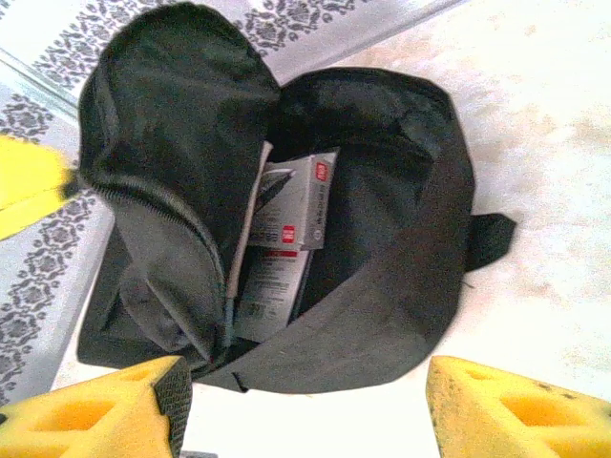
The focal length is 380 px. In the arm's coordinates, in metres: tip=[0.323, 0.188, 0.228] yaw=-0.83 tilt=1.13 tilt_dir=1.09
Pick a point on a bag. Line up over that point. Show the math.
Bag: at (181, 107)
Where the gripper would land: (505, 430)
Offset right in the picture ≈ -0.110 m
Offset up in the picture ≈ 0.190 m
Picture right, in the arm's axes = (cos(yaw), sin(yaw)) = (cos(-0.83), sin(-0.83)) = (0.675, -0.738)
Picture up, in the arm's axes = (-sin(yaw), cos(yaw)) = (0.738, 0.675)
Move = offset right × picture right + offset up × picture up = -0.110 × (0.675, -0.738) + 0.190 × (0.738, 0.675) = (0.066, 0.209) m
New position = tip + move = (0.323, 0.188) + (0.066, 0.209) = (0.389, 0.397) m
Distance to move = √(0.066² + 0.209²) = 0.219 m
Already lined up (within 0.02 m)? 0.219 ≥ 0.02, so no
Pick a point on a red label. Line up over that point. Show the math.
Red label: at (289, 229)
Where the gripper would land: (505, 430)
Offset right in the picture ≈ -0.135 m
Offset up in the picture ≈ 0.178 m
Picture right, in the arm's axes = (cos(yaw), sin(yaw)) = (cos(-0.83), sin(-0.83)) = (0.675, -0.738)
Picture up, in the arm's axes = (-sin(yaw), cos(yaw)) = (0.738, 0.675)
Move = offset right × picture right + offset up × picture up = -0.135 × (0.675, -0.738) + 0.178 × (0.738, 0.675) = (0.040, 0.220) m
New position = tip + move = (0.323, 0.188) + (0.040, 0.220) = (0.363, 0.408) m
Distance to move = √(0.040² + 0.220²) = 0.224 m
Already lined up (within 0.02 m)? 0.224 ≥ 0.02, so no
